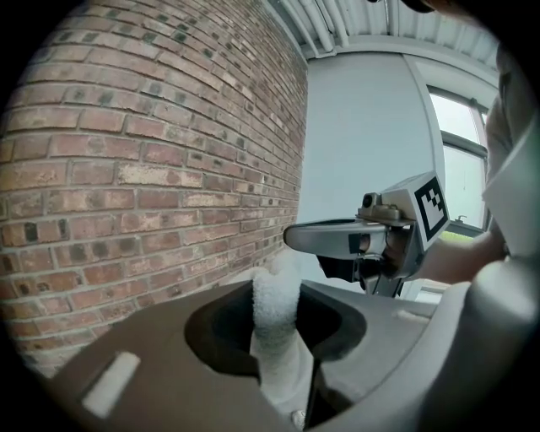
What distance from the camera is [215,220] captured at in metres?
0.441

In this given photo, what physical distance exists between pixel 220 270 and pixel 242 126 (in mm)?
606

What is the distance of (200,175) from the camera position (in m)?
0.363

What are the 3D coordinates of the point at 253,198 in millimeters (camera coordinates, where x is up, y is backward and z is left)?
(89, -597, 85)

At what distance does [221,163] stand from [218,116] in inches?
6.66

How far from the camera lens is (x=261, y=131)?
1.816 feet

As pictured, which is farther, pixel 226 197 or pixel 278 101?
pixel 278 101

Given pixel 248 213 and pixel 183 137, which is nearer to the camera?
pixel 183 137

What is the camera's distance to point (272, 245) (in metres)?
0.830

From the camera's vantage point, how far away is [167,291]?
306 millimetres

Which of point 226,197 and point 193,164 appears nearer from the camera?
point 193,164

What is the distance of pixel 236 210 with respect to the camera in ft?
1.707

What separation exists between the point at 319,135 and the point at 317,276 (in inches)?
48.81

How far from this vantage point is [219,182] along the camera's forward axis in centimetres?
42.8

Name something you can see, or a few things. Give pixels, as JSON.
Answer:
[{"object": "cloth", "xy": [274, 314]}]

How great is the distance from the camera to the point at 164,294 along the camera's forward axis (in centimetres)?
29.6

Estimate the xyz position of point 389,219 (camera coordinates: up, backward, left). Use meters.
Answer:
(-0.002, -0.107, -0.124)

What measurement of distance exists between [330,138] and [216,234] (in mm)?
1134
